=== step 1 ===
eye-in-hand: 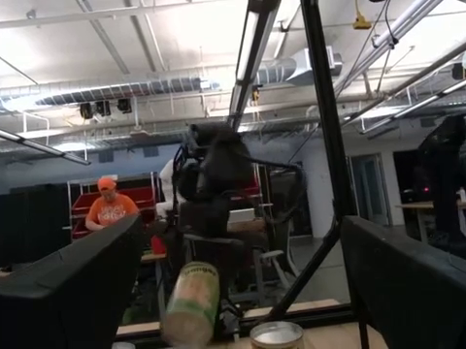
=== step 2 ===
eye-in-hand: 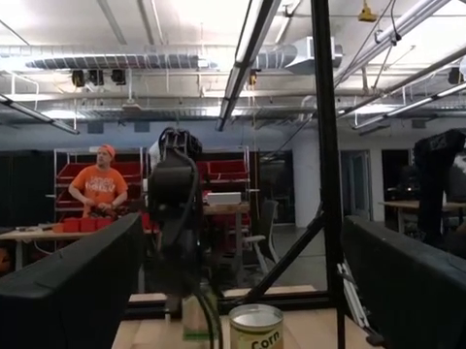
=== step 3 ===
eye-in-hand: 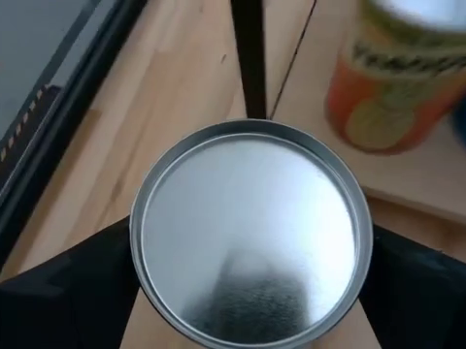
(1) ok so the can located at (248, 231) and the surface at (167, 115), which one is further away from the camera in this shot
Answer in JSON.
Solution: {"answer": "surface at (167, 115)"}
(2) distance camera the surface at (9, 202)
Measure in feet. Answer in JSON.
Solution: {"answer_ft": 0.8}
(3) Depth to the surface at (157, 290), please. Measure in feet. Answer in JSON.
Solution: {"answer_ft": 0.3}
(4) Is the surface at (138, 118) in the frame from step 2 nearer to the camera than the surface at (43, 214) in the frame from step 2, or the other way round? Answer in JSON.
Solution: {"answer": "surface at (43, 214) in the frame from step 2"}
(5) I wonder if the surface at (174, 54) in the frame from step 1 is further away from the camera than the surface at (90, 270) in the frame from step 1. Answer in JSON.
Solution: {"answer": true}
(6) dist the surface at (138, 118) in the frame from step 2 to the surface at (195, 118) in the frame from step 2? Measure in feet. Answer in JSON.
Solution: {"answer_ft": 3.1}
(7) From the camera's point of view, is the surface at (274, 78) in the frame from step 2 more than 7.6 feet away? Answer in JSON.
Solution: {"answer": true}
